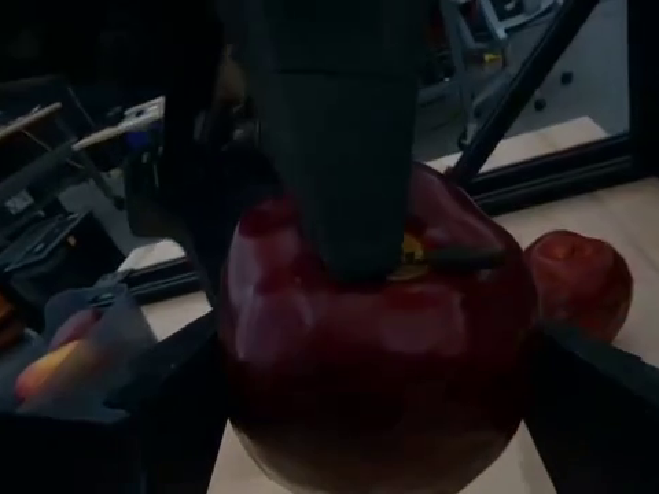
Of pixel [216, 222] and pixel [218, 65], which lies nearer to the camera? Format: JSON

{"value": "pixel [218, 65]"}

Tell me the distance between pixel [350, 142] and pixel [216, 222]. [centimeters] Format: JSON

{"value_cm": 9.7}

Is pixel [625, 294] nearer the camera than pixel [350, 142] is? Format: JSON

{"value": false}

Pixel [419, 198] closer than pixel [602, 280]? Format: JSON

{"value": true}

does pixel [357, 320] sit further than 20 cm away from the lens
Format: JSON

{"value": false}

